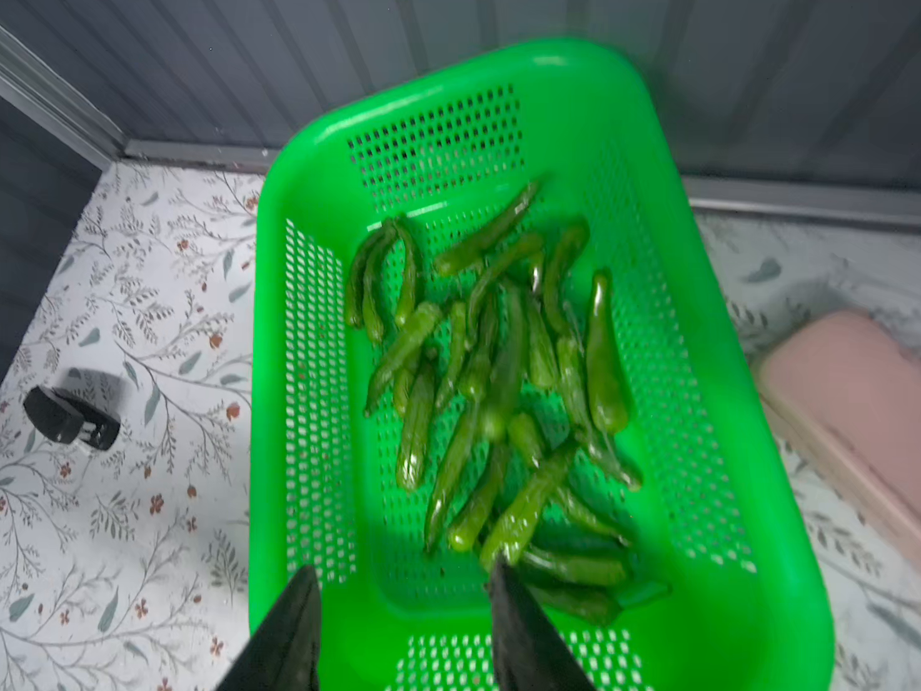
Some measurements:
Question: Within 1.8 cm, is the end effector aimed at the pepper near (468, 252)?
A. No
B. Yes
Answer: A

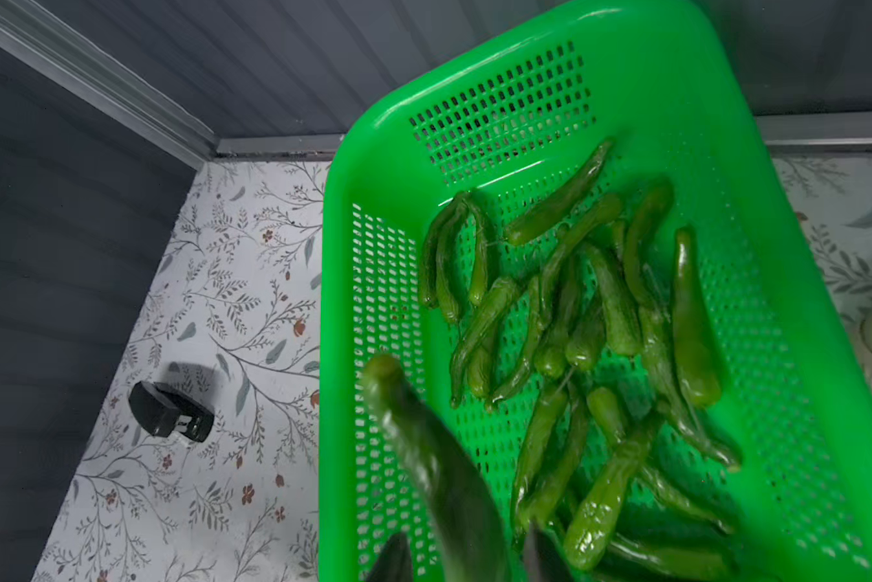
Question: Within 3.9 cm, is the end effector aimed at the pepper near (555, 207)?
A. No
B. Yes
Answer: A

